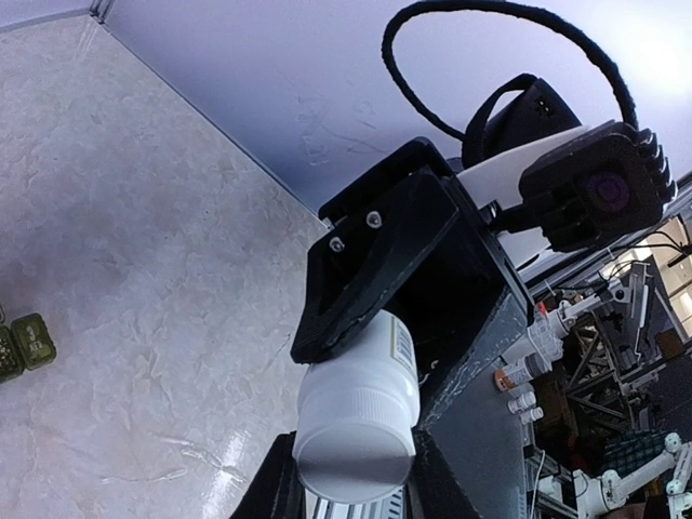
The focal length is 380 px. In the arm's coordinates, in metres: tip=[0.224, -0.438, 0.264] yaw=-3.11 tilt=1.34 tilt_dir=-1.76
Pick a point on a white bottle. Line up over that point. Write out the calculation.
White bottle: pixel (359, 399)
Where the gripper would land: (132, 500)
Offset right in the picture ≈ -0.015 m (measured in the arm's xy plane; from this camera angle, the point appears right of the landing spot)
Offset up in the picture ≈ 0.004 m
Picture right, in the arm's axes = (cos(yaw), sin(yaw)) = (cos(-3.11), sin(-3.11)) = (-1.000, -0.032)
Picture up, in the arm's axes = (-sin(yaw), cos(yaw)) = (0.032, -1.000)
Move = offset right · picture right + offset up · picture up = -0.015 · (-1.000, -0.032) + 0.004 · (0.032, -1.000) = (0.015, -0.004) m
Goal = tip + move = (0.224, -0.438) + (0.015, -0.004) = (0.239, -0.442) m
Distance to move = √(0.015² + (-0.004)²) = 0.016 m
Lined up before the move (within 0.02 m)? 0.016 < 0.02, so yes
